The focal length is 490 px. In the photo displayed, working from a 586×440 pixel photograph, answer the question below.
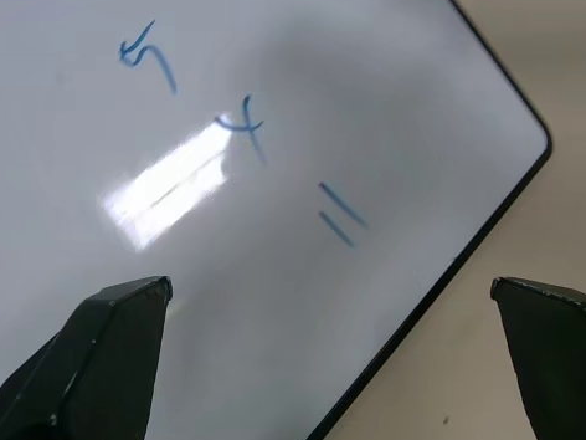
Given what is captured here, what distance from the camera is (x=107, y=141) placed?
0.17 metres

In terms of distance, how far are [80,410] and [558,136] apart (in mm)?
268

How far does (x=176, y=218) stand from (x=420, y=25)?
151mm

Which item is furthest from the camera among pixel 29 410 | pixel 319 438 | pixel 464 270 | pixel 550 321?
pixel 464 270

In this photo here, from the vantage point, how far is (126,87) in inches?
6.80

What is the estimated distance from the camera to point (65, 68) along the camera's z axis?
6.54 inches

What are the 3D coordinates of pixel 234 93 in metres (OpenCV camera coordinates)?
(-0.022, -0.047, 0.188)

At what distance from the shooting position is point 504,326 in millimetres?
99

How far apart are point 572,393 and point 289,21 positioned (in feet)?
0.58

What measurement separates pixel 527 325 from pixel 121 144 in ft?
0.44

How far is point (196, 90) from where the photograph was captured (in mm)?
183

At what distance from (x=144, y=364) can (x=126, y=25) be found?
0.14 m

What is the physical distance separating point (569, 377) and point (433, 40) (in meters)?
0.20

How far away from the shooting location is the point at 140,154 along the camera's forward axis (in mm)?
169

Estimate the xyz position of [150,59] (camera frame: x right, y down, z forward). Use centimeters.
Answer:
(-5.1, -5.7, 17.9)

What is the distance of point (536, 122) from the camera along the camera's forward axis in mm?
254

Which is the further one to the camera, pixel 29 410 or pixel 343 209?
pixel 343 209

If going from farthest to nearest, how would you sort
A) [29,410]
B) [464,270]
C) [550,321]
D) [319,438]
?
1. [464,270]
2. [319,438]
3. [550,321]
4. [29,410]

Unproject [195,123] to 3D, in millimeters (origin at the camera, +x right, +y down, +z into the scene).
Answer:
(-35, -35, 180)

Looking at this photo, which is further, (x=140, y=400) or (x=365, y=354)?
(x=365, y=354)

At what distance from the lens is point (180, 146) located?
176 millimetres

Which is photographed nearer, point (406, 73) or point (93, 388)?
point (93, 388)

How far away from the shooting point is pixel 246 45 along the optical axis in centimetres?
19.6
